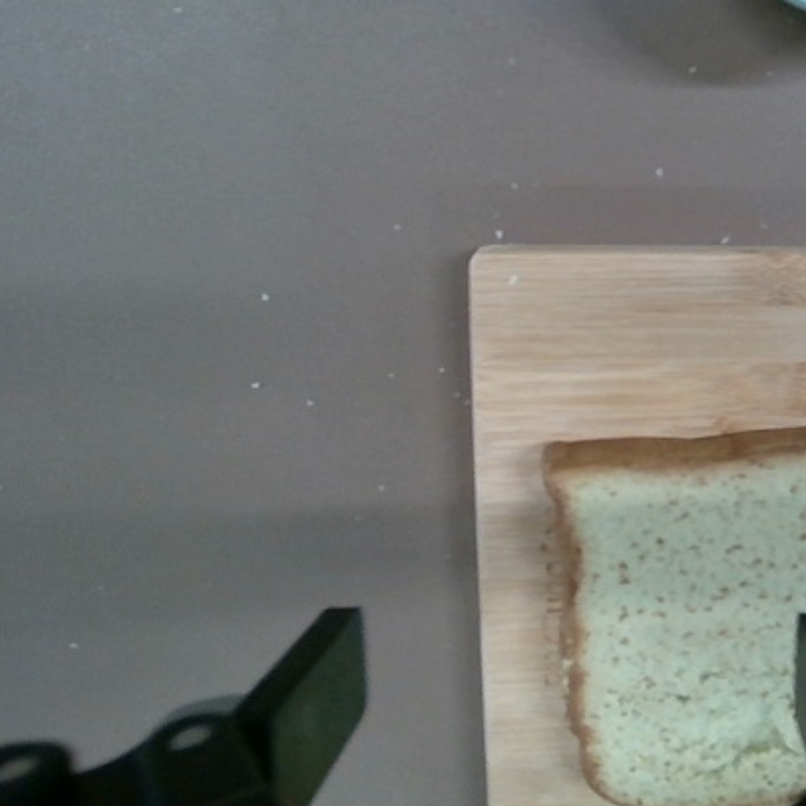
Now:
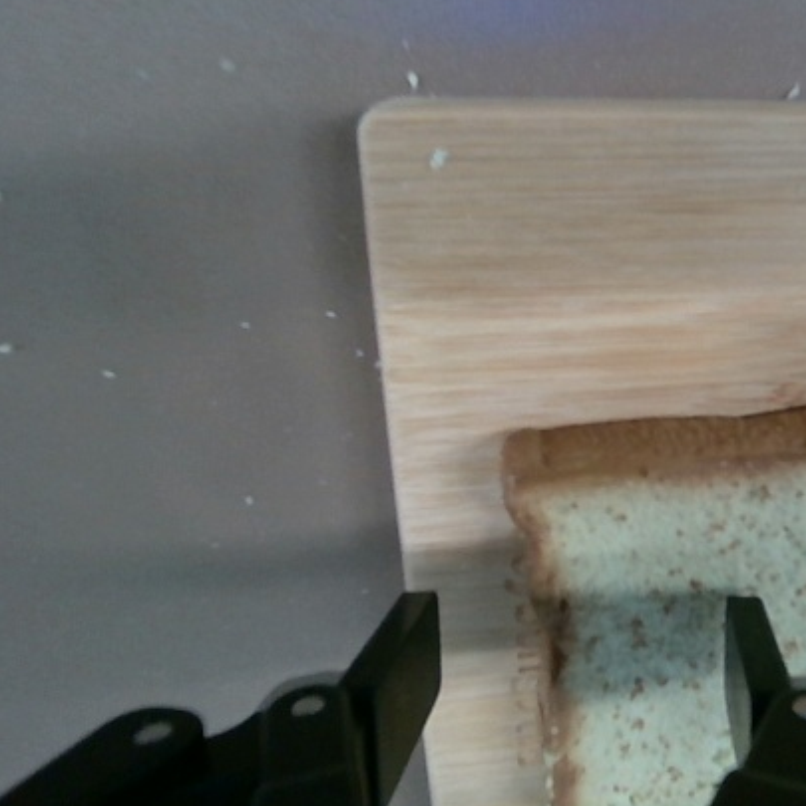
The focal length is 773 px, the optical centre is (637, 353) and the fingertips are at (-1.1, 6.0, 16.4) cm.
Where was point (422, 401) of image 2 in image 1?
[496, 421]
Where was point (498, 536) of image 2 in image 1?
[538, 513]
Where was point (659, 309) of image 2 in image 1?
[640, 369]
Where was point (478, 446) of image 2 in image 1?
[528, 452]
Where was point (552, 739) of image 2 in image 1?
[567, 648]
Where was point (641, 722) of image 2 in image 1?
[626, 640]
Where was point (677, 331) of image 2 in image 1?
[651, 383]
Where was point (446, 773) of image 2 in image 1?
[496, 687]
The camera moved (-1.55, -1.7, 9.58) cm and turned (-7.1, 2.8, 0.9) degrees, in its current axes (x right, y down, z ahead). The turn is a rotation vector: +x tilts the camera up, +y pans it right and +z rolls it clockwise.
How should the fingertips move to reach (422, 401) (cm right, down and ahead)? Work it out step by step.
Same point in image 1: (496, 421)
Lens distortion: small
Corrected for the turn = (496, 421) rotated by (7.1, -2.8, -0.9) degrees = (457, 328)
Disparity in y = 328 - 401 = -73 px
Pixels from centre = 328 - 353 = -25 px
Depth = (focal length * move down - pixels from centre * move ahead) / disparity = (773 * (-1.7) - (-25) * 9.58) / (-73) = (-1314.1 - (-239.5)) / (-73) = -1074.6 / (-73) = 14.7 cm
Right of the camera = (x - centre x) * depth / focal length = (422 - 637) * 14.7 / 773 = -4.1 cm
Down from the camera = (y - centre y) * depth / focal length = (401 - 353) * 14.7 / 773 = 0.9 cm
From the fingertips = (right, down, depth) - fingertips = (-4.1, 0.9, 14.7) - (-1.1, 6.0, 16.4) = (-3.0, -5.1, -1.7) cm
If I closed now, would that point be between the fingertips? no
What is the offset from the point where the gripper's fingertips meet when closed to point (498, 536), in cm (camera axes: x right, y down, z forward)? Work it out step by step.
Same point in image 1: (538, 513)
Lens distortion: small
Corrected for the turn = (538, 513) rotated by (7.1, -2.8, -0.9) degrees = (503, 418)
Disparity in y = 418 - 536 = -118 px
Pixels from centre = 418 - 353 = 65 px
Depth = (focal length * move down - pixels from centre * move ahead) / disparity = (773 * (-1.7) - 65 * 9.58) / (-118) = (-1314.1 - 622.7) / (-118) = -1936.8 / (-118) = 16.4 cm
Right of the camera = (x - centre x) * depth / focal length = (498 - 637) * 16.4 / 773 = -2.9 cm
Down from the camera = (y - centre y) * depth / focal length = (536 - 353) * 16.4 / 773 = 3.9 cm
From the fingertips = (right, down, depth) - fingertips = (-2.9, 3.9, 16.4) - (-1.1, 6.0, 16.4) = (-1.8, -2.1, 0.0) cm
If I closed now, would that point be between the fingertips? no
